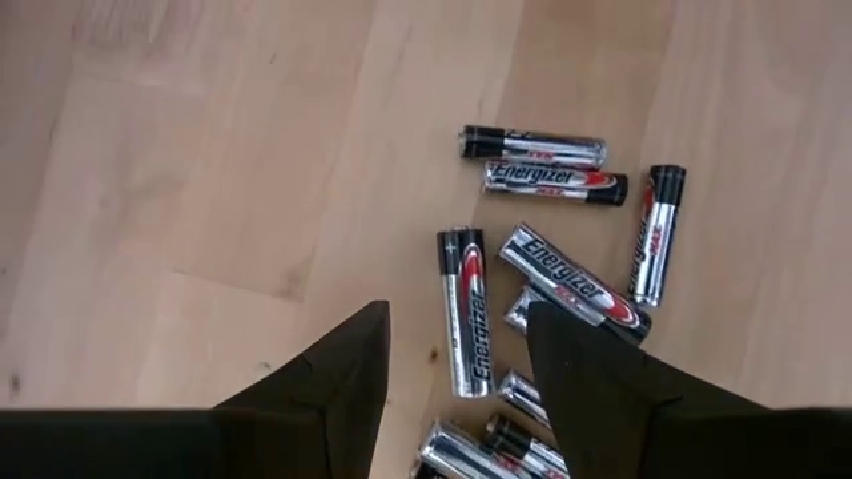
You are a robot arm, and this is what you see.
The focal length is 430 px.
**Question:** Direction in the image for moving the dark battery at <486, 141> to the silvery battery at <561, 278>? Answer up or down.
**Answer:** down

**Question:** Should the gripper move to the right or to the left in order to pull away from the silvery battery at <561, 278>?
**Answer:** left

